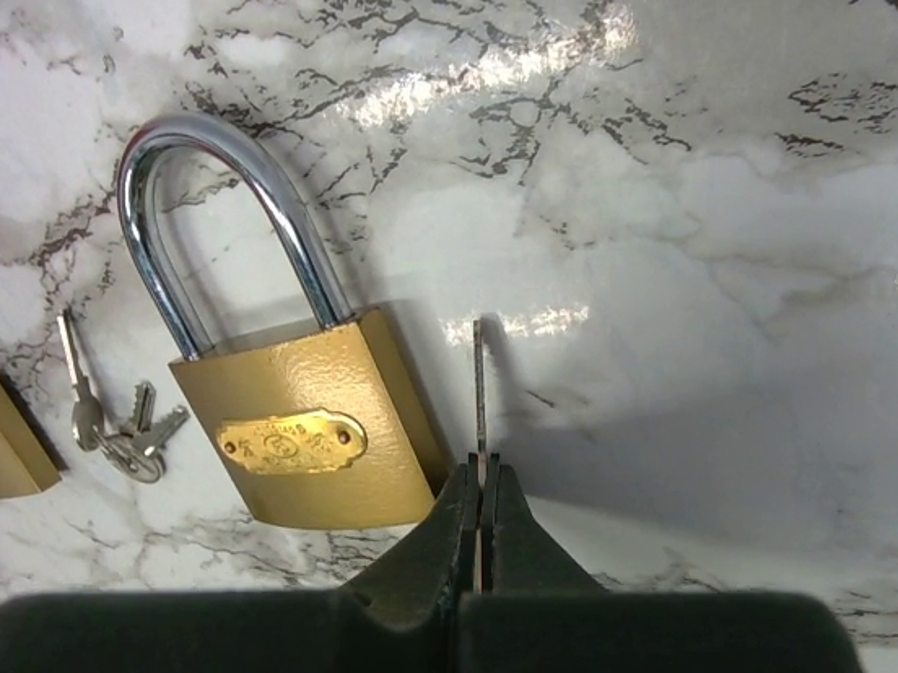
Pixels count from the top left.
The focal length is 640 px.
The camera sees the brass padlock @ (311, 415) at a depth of 14.3cm.
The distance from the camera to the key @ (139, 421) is 20.1cm.
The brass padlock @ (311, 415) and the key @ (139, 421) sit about 9.4cm from each other.
